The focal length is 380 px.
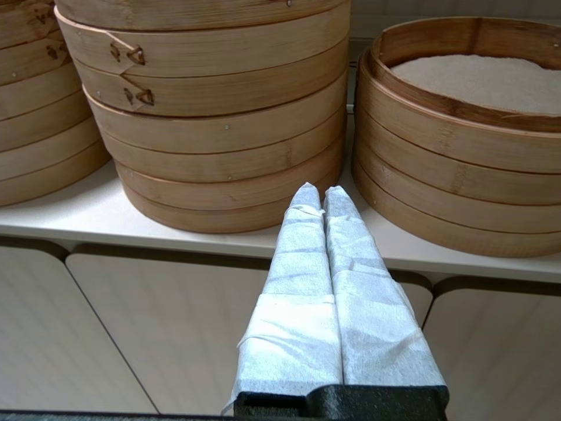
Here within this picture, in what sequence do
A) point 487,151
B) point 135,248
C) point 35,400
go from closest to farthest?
point 487,151
point 135,248
point 35,400

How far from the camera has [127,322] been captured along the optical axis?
0.517 metres

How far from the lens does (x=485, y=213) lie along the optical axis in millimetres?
325

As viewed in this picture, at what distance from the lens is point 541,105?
1.188 feet

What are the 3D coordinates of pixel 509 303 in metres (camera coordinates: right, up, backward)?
(0.227, -0.092, -0.365)

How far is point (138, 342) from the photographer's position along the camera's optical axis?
553mm

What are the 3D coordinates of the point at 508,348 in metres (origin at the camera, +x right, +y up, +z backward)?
(0.256, -0.154, -0.412)

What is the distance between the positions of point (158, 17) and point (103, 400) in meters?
0.737

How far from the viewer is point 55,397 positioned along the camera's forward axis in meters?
0.760

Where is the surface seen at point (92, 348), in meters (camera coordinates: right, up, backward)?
(-0.289, -0.212, -0.582)

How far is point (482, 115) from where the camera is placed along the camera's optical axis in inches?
10.99

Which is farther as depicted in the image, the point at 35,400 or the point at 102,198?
the point at 35,400

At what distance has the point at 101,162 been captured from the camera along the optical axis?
49.4 centimetres

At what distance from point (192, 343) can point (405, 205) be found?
0.350 meters

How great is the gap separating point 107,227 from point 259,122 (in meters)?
0.217

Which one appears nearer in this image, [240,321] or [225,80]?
[225,80]

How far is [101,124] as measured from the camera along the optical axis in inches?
14.11

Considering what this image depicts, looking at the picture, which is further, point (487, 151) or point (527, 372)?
point (527, 372)

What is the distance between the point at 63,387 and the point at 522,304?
0.784 m

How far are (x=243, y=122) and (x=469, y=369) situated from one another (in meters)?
0.402

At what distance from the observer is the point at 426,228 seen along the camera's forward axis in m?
0.364

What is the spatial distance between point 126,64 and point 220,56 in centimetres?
7.3

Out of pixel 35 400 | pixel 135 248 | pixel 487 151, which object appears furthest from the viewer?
pixel 35 400
